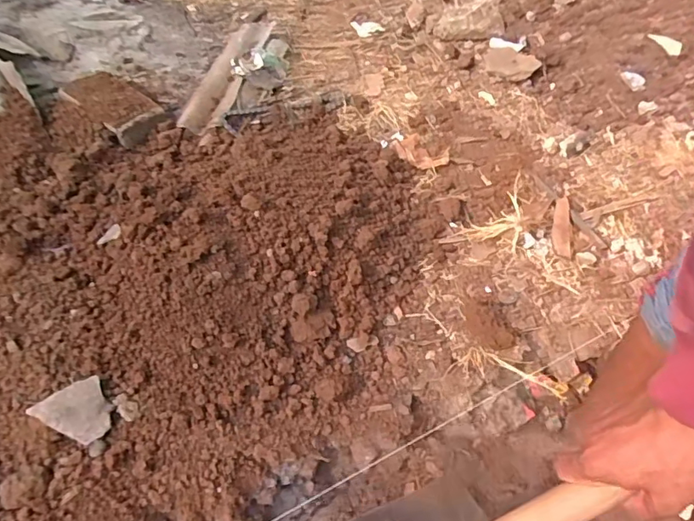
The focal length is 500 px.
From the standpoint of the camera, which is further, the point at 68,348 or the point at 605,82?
the point at 605,82

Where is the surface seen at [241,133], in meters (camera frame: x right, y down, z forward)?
(-0.201, -0.241, 0.956)

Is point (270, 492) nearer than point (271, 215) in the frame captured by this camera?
Yes

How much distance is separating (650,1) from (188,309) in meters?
1.300

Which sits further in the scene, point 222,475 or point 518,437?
point 518,437

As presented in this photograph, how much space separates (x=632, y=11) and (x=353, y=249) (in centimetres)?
98.8

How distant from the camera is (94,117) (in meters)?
0.932

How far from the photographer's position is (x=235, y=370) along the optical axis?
0.663 meters

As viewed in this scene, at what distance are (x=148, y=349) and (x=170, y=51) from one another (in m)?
0.784

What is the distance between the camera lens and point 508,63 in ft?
3.562

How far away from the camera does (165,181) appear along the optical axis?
81.2 centimetres

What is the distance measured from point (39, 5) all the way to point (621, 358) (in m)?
1.419

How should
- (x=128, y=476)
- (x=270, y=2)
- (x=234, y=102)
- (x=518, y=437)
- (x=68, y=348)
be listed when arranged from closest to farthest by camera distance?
(x=128, y=476) < (x=68, y=348) < (x=518, y=437) < (x=234, y=102) < (x=270, y=2)

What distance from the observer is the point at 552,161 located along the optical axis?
964mm

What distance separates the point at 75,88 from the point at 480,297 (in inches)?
33.64

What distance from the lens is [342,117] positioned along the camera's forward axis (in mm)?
1019

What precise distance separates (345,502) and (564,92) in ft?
2.904

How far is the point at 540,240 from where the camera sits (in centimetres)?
84.2

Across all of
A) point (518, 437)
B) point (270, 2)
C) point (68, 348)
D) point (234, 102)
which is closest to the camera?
point (68, 348)

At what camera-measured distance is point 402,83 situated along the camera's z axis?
3.552 ft

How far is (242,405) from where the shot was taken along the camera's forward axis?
2.130ft

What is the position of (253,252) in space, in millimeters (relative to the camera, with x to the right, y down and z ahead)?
(-130, -11, 706)

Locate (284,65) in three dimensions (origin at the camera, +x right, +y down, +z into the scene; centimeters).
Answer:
(-13.3, -41.3, 107.2)
